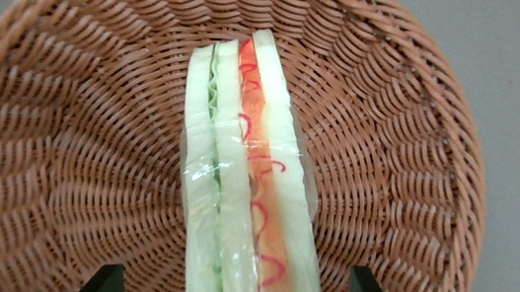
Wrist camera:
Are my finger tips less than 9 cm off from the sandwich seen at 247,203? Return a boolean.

true

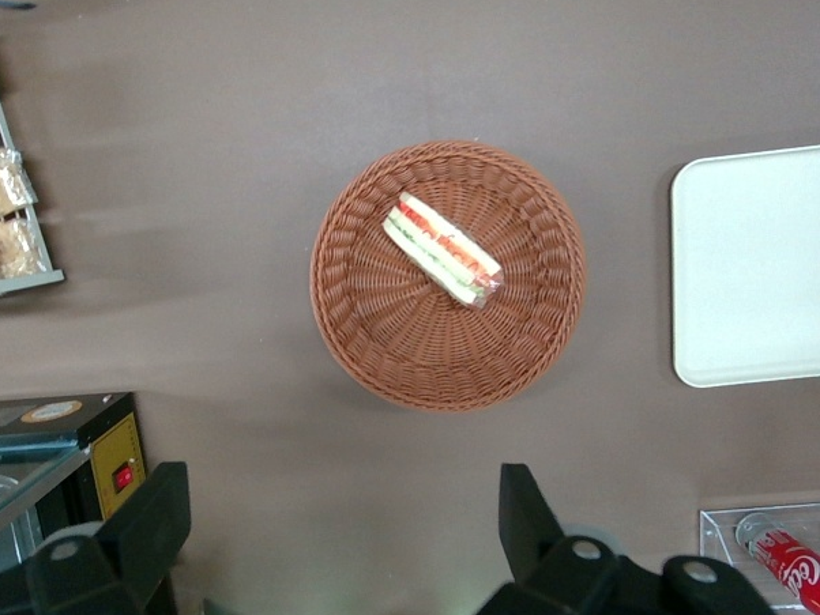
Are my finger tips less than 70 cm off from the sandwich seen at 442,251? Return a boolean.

true

